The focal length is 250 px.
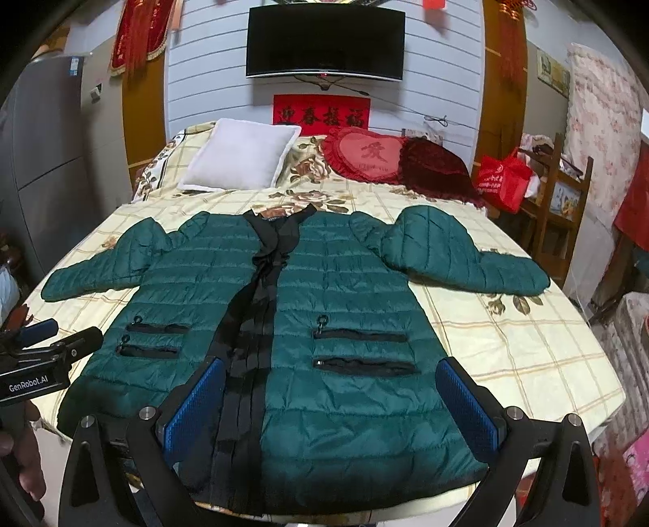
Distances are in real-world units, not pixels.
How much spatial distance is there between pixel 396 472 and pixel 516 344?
28.7 centimetres

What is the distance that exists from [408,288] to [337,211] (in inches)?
14.92

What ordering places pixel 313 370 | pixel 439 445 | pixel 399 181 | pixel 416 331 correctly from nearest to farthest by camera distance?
pixel 439 445 → pixel 313 370 → pixel 416 331 → pixel 399 181

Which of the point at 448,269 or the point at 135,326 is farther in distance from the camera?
the point at 448,269

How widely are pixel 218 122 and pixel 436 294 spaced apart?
114.0 centimetres

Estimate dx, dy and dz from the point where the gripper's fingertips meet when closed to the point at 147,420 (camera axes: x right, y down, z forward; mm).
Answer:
(-59, 6, -73)

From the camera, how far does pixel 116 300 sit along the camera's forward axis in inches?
13.57

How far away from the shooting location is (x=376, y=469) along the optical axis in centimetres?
16.1

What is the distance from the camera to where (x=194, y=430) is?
0.07 metres

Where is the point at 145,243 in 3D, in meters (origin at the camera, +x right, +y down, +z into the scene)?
(-0.369, -0.091, 0.406)

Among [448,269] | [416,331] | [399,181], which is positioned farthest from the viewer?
[399,181]

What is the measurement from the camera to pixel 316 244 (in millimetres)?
466

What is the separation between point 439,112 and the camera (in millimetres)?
1005

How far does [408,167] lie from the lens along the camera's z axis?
42.42 inches

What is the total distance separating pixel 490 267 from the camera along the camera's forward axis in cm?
42.9

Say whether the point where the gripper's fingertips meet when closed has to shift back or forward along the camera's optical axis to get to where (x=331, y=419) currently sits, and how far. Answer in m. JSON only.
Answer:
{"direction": "forward", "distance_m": 0.071}

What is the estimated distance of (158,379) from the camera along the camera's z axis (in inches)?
8.04

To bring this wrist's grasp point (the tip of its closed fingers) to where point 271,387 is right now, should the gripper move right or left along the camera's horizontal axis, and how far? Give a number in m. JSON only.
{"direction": "left", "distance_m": 0.053}

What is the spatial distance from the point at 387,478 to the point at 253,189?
0.90 metres

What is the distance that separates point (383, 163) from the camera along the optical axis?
107.2cm

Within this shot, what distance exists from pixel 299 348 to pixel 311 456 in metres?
0.12

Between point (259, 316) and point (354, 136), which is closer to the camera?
point (259, 316)

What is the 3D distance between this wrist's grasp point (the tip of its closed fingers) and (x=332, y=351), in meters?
0.14

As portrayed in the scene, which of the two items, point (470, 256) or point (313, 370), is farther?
point (470, 256)

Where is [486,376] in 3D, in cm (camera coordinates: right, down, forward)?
(20.6, 11.4, 26.1)

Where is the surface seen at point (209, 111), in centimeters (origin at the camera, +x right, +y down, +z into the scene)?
(-63.0, -95.4, 99.0)

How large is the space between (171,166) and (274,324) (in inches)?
42.14
